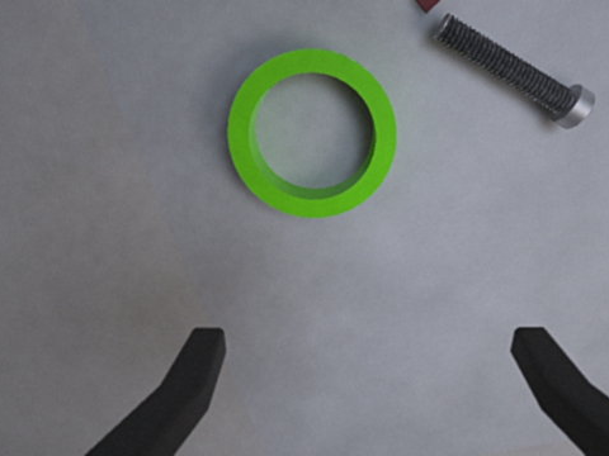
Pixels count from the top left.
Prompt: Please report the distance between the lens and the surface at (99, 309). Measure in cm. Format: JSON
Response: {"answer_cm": 35.5}

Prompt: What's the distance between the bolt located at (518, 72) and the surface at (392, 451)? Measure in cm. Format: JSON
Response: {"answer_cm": 32.1}

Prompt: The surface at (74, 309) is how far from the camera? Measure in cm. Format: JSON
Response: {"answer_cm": 35.6}

